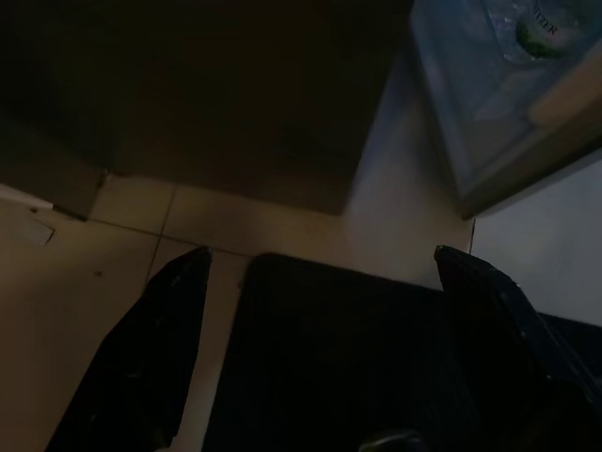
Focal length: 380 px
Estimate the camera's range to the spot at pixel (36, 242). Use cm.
71 cm
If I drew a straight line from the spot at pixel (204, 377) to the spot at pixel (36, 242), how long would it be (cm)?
41 cm
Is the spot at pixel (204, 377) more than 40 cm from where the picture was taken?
yep
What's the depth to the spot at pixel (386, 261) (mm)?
677 mm
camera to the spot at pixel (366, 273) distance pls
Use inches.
26 in
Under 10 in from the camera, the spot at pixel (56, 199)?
nope
